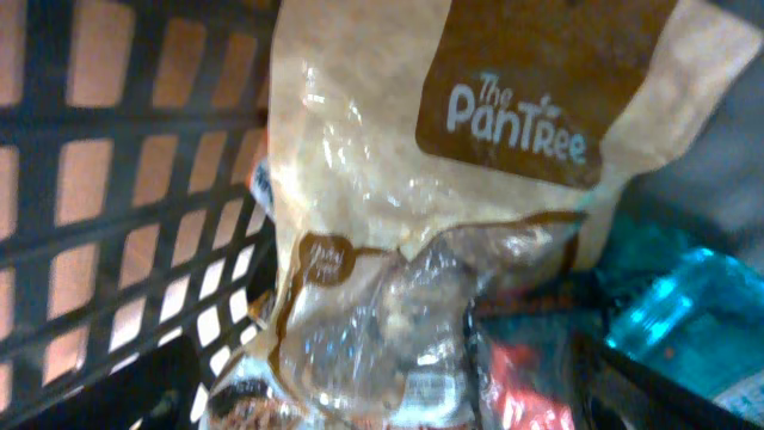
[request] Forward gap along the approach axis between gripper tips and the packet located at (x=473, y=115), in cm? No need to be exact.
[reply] 5 centimetres
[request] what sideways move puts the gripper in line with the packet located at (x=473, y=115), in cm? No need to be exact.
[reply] right: 3 centimetres
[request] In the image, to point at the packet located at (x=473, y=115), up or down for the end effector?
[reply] up
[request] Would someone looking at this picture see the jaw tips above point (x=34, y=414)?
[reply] yes
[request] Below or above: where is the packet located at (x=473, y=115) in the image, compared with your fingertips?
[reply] above
